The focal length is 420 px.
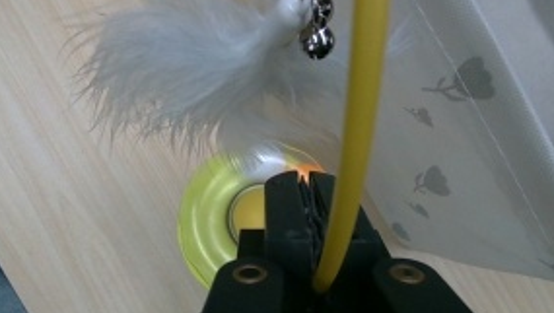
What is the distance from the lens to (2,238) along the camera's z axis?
0.311 metres

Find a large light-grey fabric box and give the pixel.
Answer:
(535, 94)

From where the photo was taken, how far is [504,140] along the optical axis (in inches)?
7.09

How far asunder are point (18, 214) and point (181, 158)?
0.429 ft

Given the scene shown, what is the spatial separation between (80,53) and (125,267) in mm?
173

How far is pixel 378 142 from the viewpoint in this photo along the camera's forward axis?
0.282 metres

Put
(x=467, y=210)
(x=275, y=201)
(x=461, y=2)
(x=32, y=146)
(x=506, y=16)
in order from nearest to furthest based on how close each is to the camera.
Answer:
(x=275, y=201)
(x=461, y=2)
(x=467, y=210)
(x=32, y=146)
(x=506, y=16)

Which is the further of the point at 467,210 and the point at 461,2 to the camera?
the point at 467,210

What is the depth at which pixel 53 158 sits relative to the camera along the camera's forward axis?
1.059 ft

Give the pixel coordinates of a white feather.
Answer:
[185, 65]

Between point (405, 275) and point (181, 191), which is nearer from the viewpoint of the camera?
point (405, 275)

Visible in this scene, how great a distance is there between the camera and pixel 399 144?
26.0 centimetres

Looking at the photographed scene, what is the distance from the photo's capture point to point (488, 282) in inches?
14.30

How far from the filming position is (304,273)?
8.2 centimetres

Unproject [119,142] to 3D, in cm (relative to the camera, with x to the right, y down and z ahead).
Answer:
(-12.4, -1.0, 33.1)

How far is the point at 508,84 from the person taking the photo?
0.547ft

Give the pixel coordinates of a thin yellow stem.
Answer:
(360, 113)

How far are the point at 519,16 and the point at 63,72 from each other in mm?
395

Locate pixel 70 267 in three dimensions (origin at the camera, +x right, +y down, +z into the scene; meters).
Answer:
(-0.159, 0.085, 0.315)

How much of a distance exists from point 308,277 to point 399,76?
164 mm
